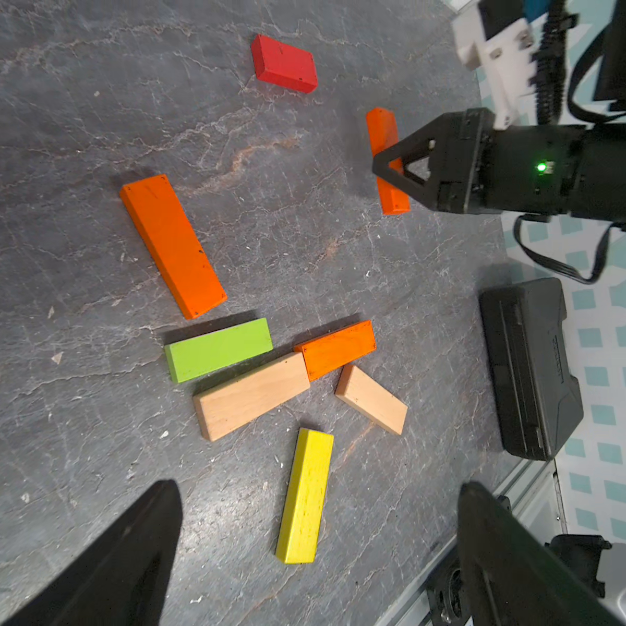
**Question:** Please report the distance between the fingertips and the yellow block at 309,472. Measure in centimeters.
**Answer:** 19.9 cm

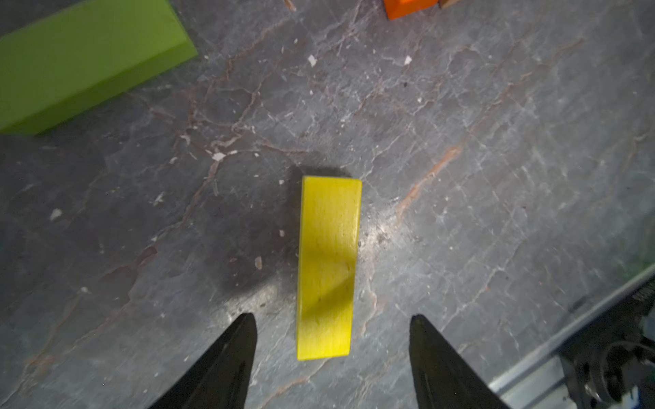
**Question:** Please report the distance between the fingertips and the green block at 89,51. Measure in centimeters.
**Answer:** 13.5 cm

